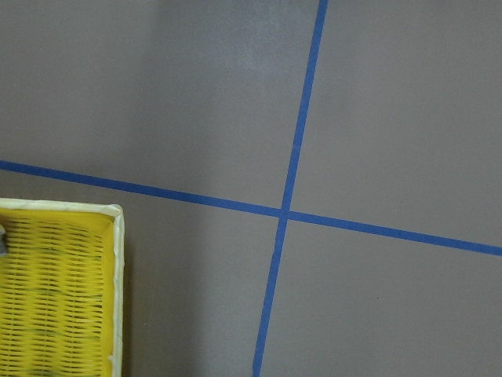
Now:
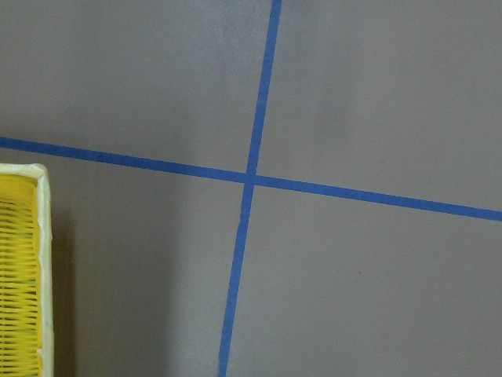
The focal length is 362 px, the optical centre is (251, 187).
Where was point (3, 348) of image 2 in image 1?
[72, 352]
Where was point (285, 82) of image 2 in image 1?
[317, 130]
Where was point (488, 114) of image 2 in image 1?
[497, 161]
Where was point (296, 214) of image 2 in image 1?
[324, 246]
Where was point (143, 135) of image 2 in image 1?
[194, 174]
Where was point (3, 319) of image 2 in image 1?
[73, 327]
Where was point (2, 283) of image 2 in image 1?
[73, 297]
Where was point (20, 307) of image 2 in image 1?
[88, 318]
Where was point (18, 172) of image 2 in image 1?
[99, 211]
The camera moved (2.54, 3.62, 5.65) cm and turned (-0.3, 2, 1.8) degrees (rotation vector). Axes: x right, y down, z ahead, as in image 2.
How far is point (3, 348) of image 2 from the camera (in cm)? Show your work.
Same point in image 1: (72, 352)
Lens distortion: small
Corrected for the turn = (72, 352) rotated by (0.3, -2, -1.8) degrees = (62, 358)
Disparity in x = 62 - 3 = 59 px
Pixels from centre = 62 - 251 = -189 px
Depth = (focal length * move right - pixels from centre * move ahead) / disparity = (362 * 2.54 - (-189) * 5.65) / 59 = (919.48 - (-1067.85)) / 59 = 1987.33 / 59 = 33.7 cm
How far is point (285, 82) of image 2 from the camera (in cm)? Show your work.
Same point in image 1: (317, 130)
Lens distortion: small
Corrected for the turn = (317, 130) rotated by (0.3, -2, -1.8) degrees = (302, 127)
Disparity in y = 127 - 82 = 45 px
Pixels from centre = 127 - 187 = -60 px
Depth = (focal length * move down - pixels from centre * move ahead) / disparity = (362 * 3.62 - (-60) * 5.65) / 45 = (1310.44 - (-339)) / 45 = 1649.44 / 45 = 36.7 cm
